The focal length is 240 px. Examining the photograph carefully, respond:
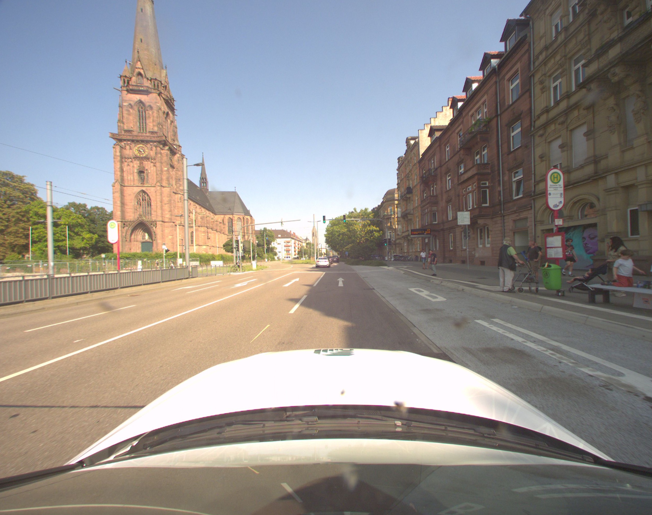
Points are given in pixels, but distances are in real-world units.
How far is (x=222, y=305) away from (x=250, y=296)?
1966mm

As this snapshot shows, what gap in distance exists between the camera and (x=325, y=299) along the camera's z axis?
344 inches

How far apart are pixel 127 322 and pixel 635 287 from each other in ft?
38.7

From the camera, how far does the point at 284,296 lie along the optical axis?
9.54 m

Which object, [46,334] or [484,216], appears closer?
[46,334]

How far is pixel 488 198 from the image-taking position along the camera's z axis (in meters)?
20.6

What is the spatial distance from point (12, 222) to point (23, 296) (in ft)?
191

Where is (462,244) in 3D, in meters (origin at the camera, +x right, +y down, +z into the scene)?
(14.26, -1.29, 26.45)

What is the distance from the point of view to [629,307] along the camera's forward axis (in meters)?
5.29

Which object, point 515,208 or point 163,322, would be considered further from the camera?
point 515,208

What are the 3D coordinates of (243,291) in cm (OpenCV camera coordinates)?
(-398, 158, 1113)

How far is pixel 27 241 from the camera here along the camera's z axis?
44.2 meters

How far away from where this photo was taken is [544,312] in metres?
5.50

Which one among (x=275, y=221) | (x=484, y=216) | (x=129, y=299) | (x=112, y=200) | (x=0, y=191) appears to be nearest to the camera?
(x=129, y=299)

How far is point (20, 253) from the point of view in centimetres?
4537

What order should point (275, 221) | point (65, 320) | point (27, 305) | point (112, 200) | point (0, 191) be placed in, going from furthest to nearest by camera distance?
1. point (112, 200)
2. point (0, 191)
3. point (275, 221)
4. point (27, 305)
5. point (65, 320)

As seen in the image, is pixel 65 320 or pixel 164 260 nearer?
pixel 65 320

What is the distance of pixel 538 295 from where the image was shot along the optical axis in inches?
269

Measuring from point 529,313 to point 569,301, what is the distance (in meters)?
1.40

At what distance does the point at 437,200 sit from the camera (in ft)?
103

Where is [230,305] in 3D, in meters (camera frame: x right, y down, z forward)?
(-3.22, 1.57, 7.85)

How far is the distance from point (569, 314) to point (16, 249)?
74.0 meters

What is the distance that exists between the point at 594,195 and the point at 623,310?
11.5m
